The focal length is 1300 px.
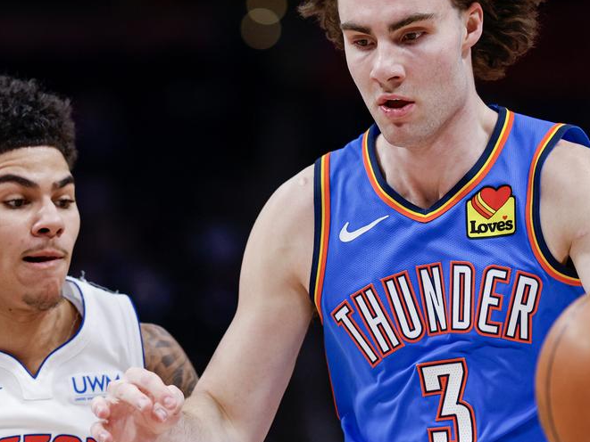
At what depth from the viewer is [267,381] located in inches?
134

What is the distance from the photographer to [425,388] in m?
3.08

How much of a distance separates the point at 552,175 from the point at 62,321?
4.87 feet

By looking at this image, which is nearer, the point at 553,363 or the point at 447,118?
the point at 553,363

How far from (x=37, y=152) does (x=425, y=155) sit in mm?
1101

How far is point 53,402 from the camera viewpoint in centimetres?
354

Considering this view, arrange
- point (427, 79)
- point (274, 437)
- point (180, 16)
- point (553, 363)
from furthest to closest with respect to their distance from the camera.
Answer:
point (180, 16) → point (274, 437) → point (427, 79) → point (553, 363)

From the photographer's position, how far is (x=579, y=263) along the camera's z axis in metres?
2.96

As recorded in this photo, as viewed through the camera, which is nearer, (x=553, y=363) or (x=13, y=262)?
(x=553, y=363)

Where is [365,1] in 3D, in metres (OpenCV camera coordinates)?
(0.17, -0.52, 3.08)

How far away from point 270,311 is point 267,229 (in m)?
0.21

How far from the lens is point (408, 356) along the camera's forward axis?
10.2 ft

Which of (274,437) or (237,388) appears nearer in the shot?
(237,388)

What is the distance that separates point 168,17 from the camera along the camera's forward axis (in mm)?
15739

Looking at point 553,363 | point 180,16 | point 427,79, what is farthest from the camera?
point 180,16

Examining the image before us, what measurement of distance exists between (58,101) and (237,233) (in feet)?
33.3

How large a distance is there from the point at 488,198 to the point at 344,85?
11320mm

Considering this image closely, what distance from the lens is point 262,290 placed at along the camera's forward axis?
3386 mm

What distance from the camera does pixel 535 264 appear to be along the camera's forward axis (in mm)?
3040

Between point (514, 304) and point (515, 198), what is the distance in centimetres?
25

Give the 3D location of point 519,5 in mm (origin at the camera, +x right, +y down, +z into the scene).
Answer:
(598, -573, 3438)

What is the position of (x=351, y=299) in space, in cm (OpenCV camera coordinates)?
(14, 20, 320)

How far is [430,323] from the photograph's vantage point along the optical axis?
3.09m
